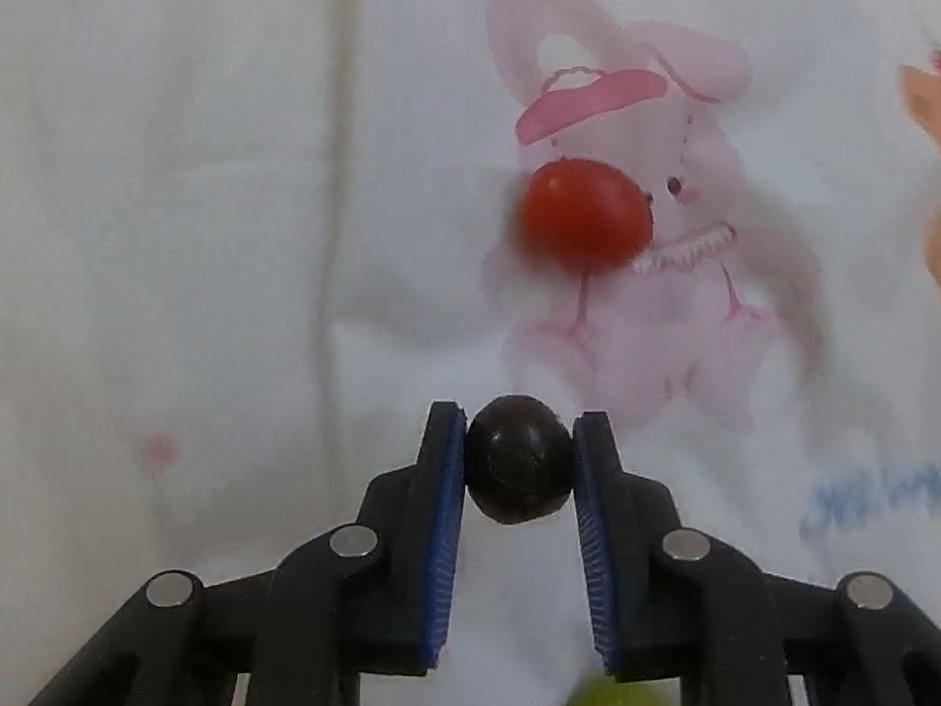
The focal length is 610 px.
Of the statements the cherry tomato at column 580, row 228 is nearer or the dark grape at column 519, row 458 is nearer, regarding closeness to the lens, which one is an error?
the cherry tomato is nearer

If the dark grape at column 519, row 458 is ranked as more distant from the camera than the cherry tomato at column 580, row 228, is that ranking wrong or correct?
wrong

